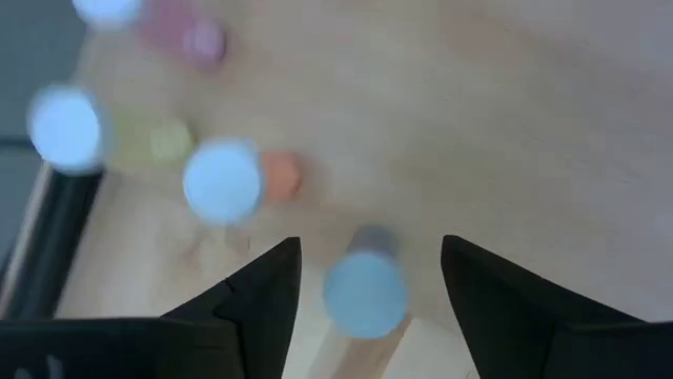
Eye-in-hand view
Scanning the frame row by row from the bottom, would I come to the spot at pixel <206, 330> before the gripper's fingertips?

Yes

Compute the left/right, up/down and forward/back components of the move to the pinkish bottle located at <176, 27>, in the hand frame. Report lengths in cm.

Left: 7.4 centimetres, up: 7.1 centimetres and forward: 4.9 centimetres

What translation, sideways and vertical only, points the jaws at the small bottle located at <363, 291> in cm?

Left: 0.3 centimetres and down: 0.9 centimetres

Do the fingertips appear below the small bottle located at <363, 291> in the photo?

No

